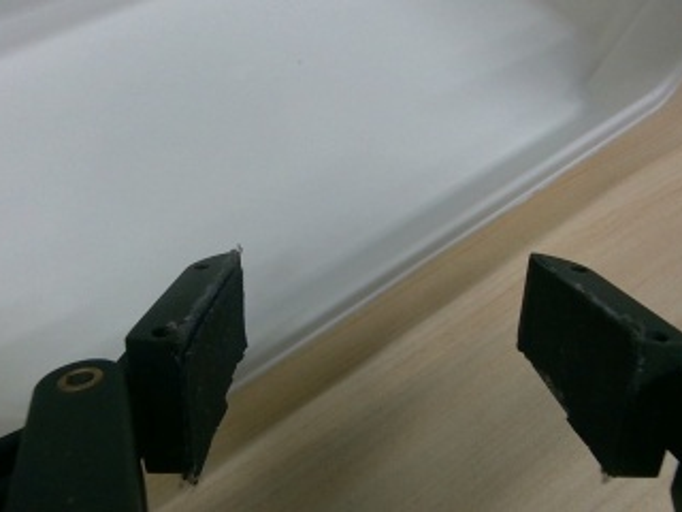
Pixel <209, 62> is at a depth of 7.7 inches.
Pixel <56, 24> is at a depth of 7.9 inches.
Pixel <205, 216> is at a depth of 6.3 inches.
